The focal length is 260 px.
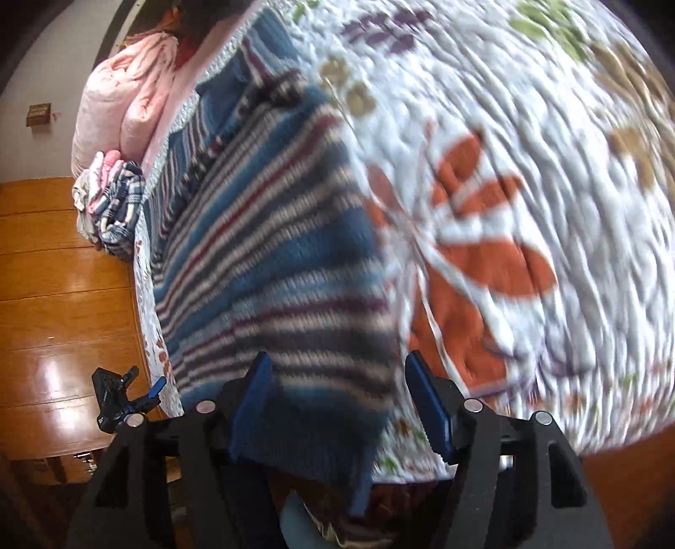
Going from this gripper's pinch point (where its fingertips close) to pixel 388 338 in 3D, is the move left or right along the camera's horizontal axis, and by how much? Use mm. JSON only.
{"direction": "right", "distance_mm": 26}

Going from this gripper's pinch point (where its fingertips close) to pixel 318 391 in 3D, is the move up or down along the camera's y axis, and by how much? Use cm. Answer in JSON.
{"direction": "down", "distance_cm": 3.5}

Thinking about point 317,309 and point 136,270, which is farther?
point 136,270

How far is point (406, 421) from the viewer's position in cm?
13.4

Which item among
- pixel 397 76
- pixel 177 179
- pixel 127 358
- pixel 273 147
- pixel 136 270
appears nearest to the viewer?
pixel 397 76

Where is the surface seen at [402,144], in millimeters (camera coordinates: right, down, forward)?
(38, -84, 133)

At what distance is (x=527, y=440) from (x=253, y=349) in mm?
223

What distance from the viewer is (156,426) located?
64 mm

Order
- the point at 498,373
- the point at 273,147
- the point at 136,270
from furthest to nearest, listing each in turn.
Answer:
the point at 136,270, the point at 273,147, the point at 498,373

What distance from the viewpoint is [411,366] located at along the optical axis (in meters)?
0.105

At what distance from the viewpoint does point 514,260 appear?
0.326 ft

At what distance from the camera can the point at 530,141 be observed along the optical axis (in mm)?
86

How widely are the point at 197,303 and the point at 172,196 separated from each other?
0.185 meters

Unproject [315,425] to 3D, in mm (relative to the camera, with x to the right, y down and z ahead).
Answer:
(-17, 102, 172)

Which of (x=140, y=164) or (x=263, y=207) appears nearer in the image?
(x=263, y=207)

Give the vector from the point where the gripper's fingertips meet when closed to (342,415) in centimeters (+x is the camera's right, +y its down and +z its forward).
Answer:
(0.2, 4.7, 2.6)

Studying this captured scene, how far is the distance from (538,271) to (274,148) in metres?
0.206

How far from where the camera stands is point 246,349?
9.52 inches

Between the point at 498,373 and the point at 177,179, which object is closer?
the point at 498,373

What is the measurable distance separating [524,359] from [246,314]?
223mm

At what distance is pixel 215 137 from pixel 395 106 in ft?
0.739

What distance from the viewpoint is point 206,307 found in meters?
0.304

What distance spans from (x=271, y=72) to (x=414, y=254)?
0.691 feet

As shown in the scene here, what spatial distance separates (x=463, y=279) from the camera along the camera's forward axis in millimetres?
116

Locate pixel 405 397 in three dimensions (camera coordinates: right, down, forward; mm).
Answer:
(38, 62, 135)

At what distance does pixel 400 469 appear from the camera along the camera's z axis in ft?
0.446

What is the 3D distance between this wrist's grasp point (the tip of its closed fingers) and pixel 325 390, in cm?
4.9
